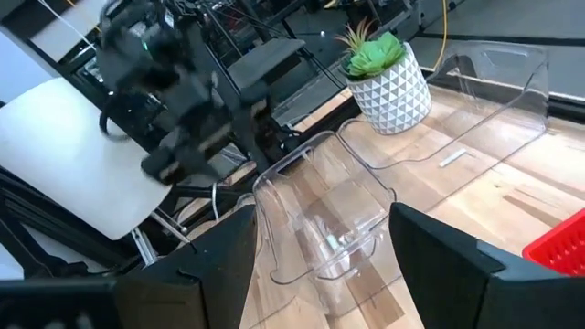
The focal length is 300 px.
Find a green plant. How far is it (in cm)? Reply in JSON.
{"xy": [375, 54], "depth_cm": 53.3}
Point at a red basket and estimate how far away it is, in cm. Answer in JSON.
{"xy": [558, 250], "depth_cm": 24.9}
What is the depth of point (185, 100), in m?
0.361
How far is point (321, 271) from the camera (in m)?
0.449
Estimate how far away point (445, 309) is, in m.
0.073
